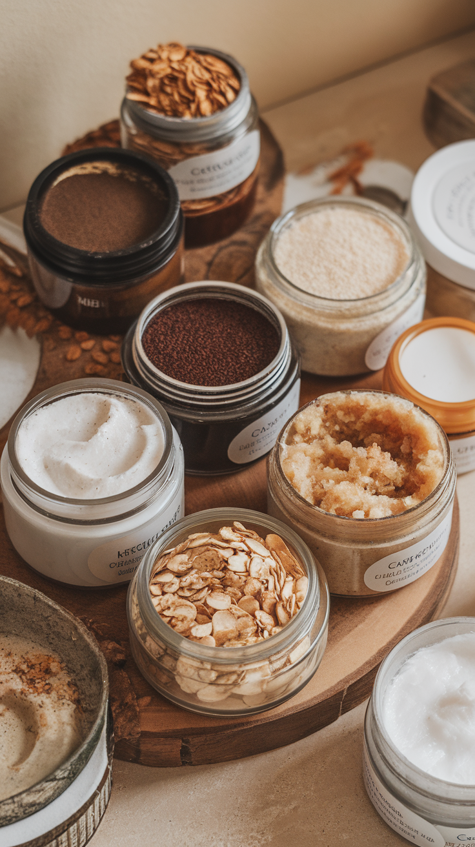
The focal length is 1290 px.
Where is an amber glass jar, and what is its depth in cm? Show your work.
Position in the image: (203, 159)
Edge pixels: (192, 48), (230, 233)
Size in pixels = √((230 - 192)² + (233 - 48)²) = 189 px
Physical size ≈ 9.2 cm
Depth = focal length · physical size / size in pixels = 1290 · 9.2 / 189 = 62.8 cm
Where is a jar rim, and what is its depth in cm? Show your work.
Position in the image: (250, 649)
Edge pixels: (131, 583), (328, 600)
Size in pixels = √((328 - 131)² + (600 - 583)²) = 198 px
Physical size ≈ 7.7 cm
Depth = focal length · physical size / size in pixels = 1290 · 7.7 / 198 = 50.2 cm
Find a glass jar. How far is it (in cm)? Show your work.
Position in the image: (230, 664)
Edge pixels: (130, 647), (327, 620)
Size in pixels = √((327 - 130)² + (647 - 620)²) = 199 px
Physical size ≈ 7.7 cm
Depth = focal length · physical size / size in pixels = 1290 · 7.7 / 199 = 49.9 cm
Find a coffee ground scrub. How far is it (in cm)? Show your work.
Position in the image: (217, 370)
Edge pixels: (178, 287), (257, 458)
Size in pixels = √((257 - 178)² + (458 - 287)²) = 188 px
Physical size ≈ 8.4 cm
Depth = focal length · physical size / size in pixels = 1290 · 8.4 / 188 = 57.6 cm
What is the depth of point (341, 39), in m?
0.75
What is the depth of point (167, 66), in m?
0.62
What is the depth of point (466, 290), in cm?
64.4
